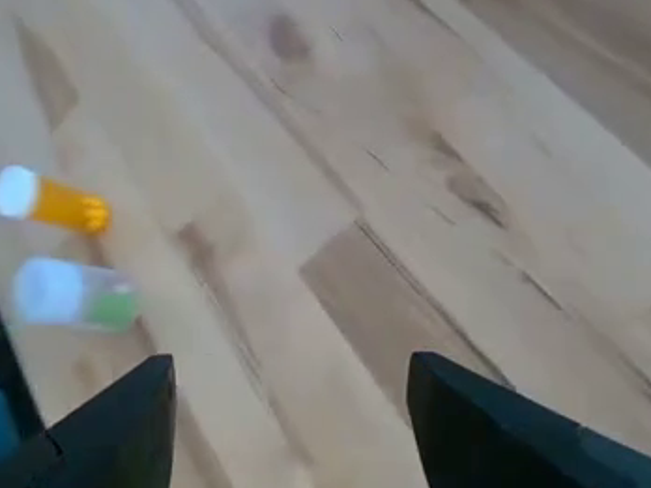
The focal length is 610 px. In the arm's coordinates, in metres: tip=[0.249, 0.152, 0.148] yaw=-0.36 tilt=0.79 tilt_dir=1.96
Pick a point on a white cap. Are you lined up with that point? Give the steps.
White cap: pixel (17, 187)
Spot straight below the gripper: (494, 384)
Error right in the image ≈ -0.212 m
Error up in the image ≈ 0.101 m
Image right, in the arm's axes = (cos(yaw), sin(yaw)) = (cos(-0.36), sin(-0.36)) = (0.936, -0.352)
Image up, in the arm's axes = (-sin(yaw), cos(yaw)) = (0.352, 0.936)
Move = error right · image right + error up · image up = -0.212 · (0.936, -0.352) + 0.101 · (0.352, 0.936) = (-0.163, 0.169) m
New position = tip + move = (0.249, 0.152) + (-0.163, 0.169) = (0.086, 0.321) m
Distance to move = √((-0.163)² + 0.169²) = 0.235 m
Lined up (within 0.02 m)? 0.235 ≥ 0.02, so no
